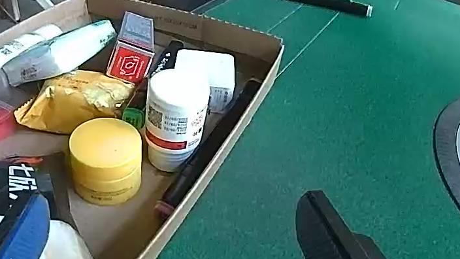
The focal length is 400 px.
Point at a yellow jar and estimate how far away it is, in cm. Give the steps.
Location: (105, 150)
Endpoints: (104, 118), (104, 206)
Size in pixels = 206 − 118 = 88 px
Physical size ≈ 4.9 cm
Depth = focal length × physical size ÷ size in pixels = 400 × 4.9 ÷ 88 = 22.3 cm
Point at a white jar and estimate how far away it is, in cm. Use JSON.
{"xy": [176, 117], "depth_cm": 21.2}
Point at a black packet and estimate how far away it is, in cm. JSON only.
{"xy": [6, 182], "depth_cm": 17.1}
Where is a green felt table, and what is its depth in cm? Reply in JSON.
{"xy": [340, 101], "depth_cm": 30.7}
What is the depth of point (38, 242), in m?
0.102
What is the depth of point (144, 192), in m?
0.227
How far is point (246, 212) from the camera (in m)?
0.218
